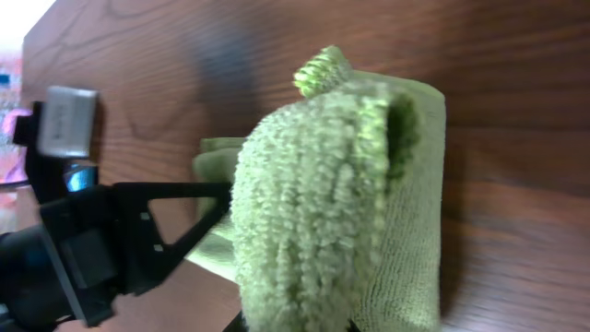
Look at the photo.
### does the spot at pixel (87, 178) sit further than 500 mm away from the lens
no

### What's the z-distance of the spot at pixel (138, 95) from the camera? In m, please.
0.339 m

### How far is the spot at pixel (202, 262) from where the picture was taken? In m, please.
0.221 m

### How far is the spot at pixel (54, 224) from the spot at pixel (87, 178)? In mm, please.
302 mm

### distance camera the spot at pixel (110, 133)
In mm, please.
386 mm

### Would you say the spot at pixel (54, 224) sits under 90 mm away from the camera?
no

